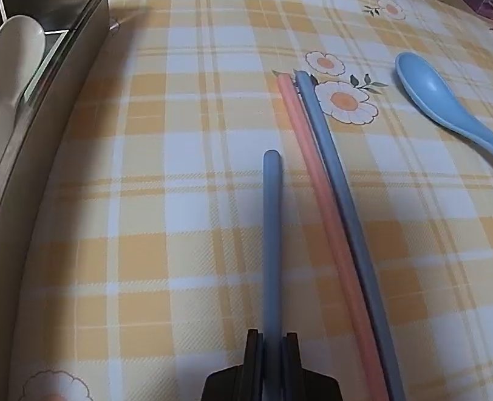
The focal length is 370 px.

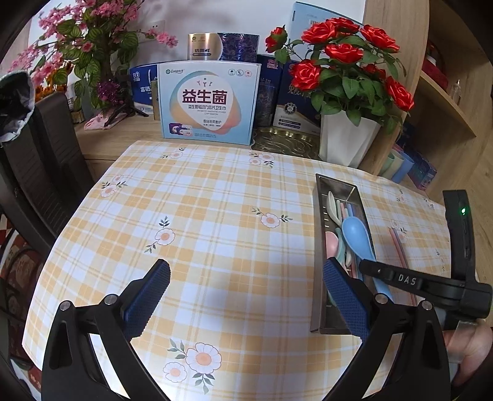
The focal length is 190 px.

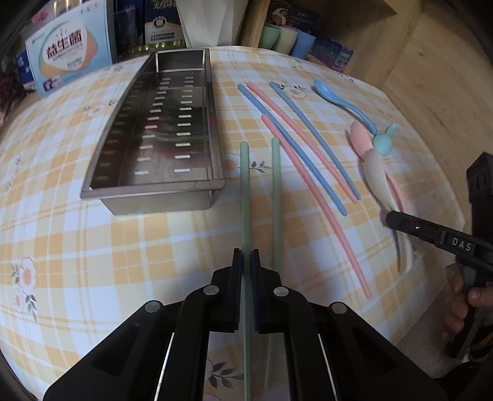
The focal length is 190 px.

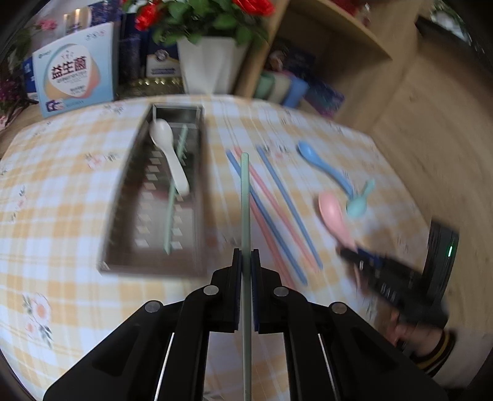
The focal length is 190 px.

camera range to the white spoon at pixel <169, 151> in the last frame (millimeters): 242
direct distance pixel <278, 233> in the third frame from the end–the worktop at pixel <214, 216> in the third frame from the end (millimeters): 104
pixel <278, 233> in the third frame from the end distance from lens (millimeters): 290
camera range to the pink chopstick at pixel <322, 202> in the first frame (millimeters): 163
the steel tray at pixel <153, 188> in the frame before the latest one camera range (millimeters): 100
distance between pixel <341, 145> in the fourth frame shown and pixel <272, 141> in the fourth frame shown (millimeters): 242
